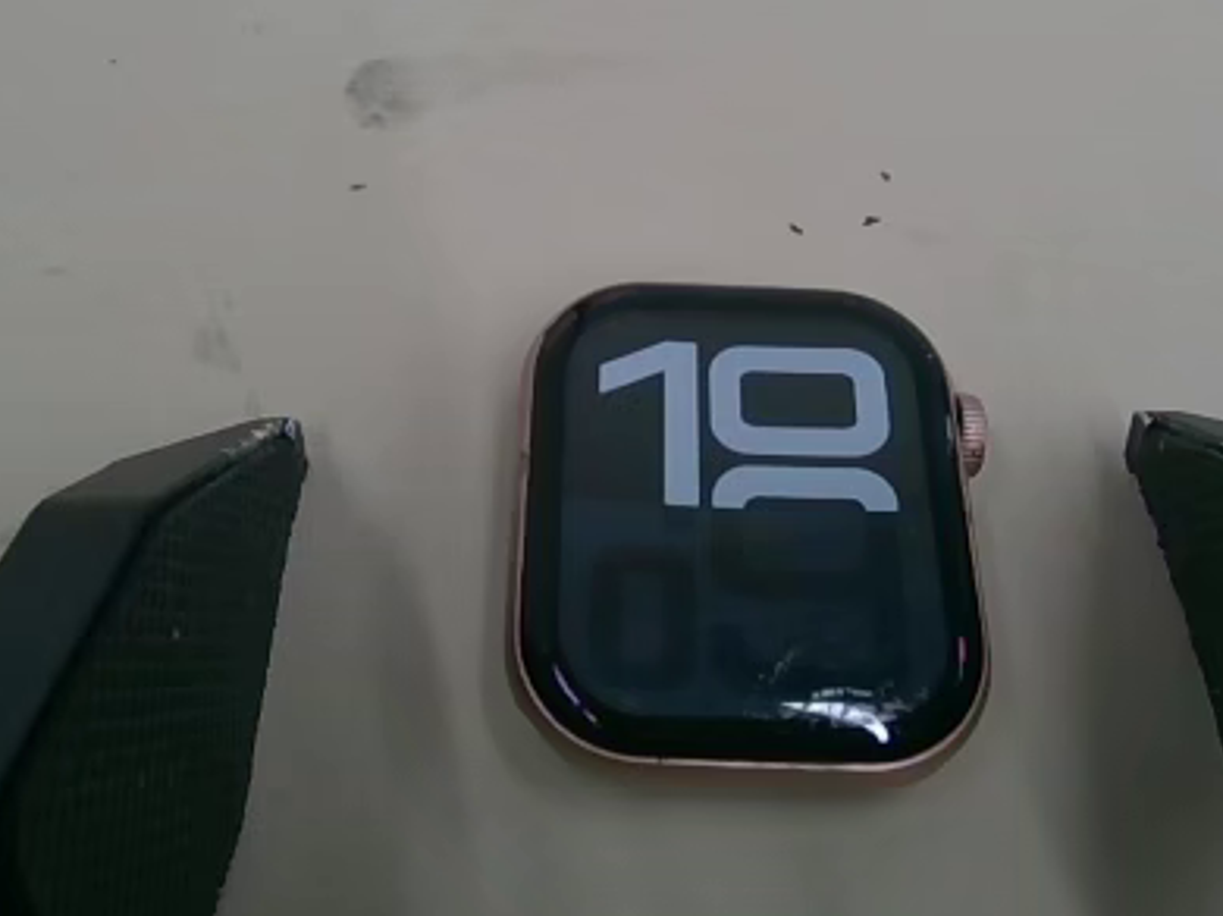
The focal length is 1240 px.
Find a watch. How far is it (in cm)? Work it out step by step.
Pixel: (751, 522)
Edge pixels: (743, 768), (762, 291)
Apparent size = sqrt((762 - 743)**2 + (768 - 291)**2) = 477 px
True size ~ 3.9 cm
Depth = focal length * true size / apparent size = 1240 * 3.9 / 477 = 10.1 cm
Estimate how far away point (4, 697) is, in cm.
6.0
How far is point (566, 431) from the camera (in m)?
0.100
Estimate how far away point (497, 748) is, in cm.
9.4
